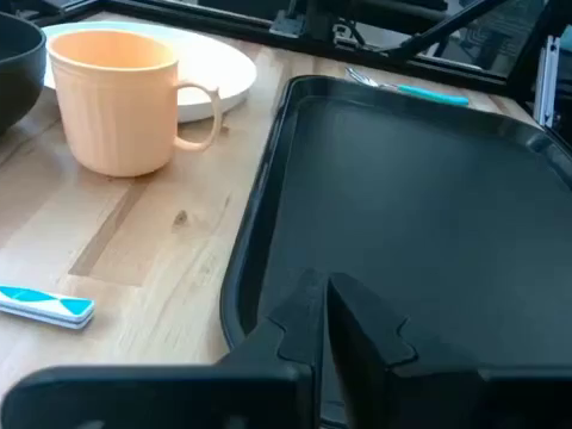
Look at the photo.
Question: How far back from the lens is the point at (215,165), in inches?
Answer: The depth is 11.1 inches.

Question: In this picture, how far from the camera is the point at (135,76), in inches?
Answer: I'd say 9.8 inches.

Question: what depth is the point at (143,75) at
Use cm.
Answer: Approximately 25.1 centimetres.

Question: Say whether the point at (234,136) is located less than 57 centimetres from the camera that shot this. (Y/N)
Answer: Y

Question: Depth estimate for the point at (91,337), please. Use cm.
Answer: About 17.5 centimetres from the camera.

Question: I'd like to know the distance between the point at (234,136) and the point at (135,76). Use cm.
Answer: Looks like 8.7 centimetres.

